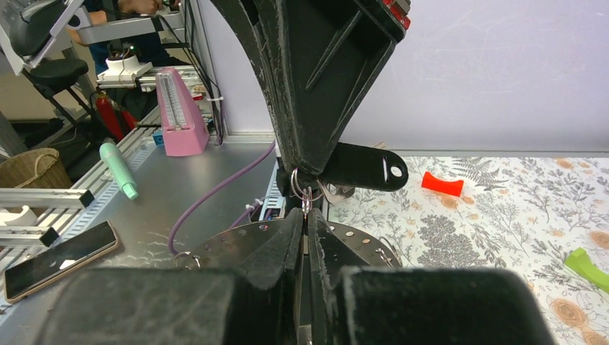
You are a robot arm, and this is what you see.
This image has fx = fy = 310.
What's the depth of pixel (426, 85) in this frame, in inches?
28.7 in
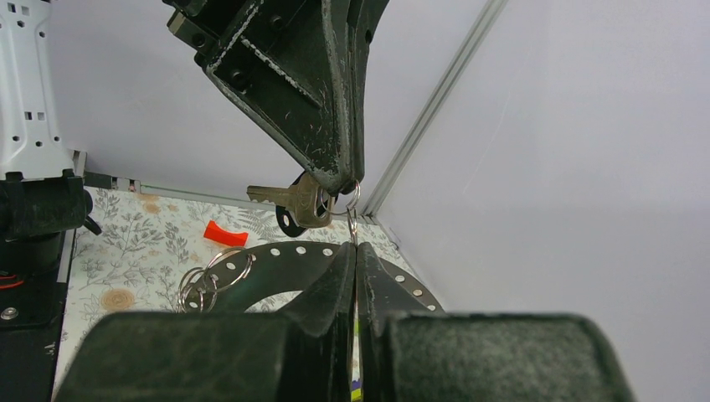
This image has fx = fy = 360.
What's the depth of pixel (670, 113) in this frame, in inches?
22.9 in
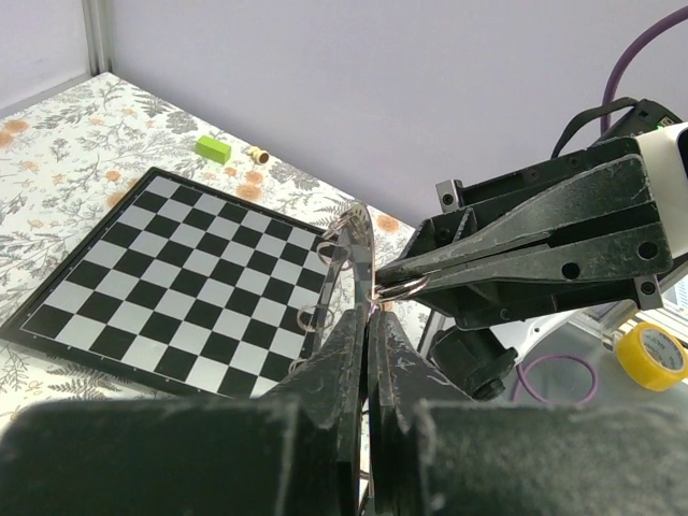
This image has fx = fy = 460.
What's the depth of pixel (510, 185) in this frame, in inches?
9.0 in
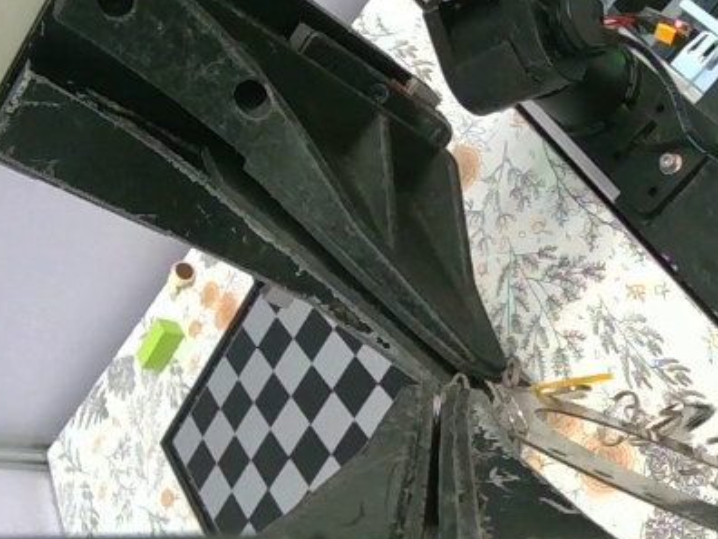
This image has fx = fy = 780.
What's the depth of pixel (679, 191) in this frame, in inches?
18.7 in
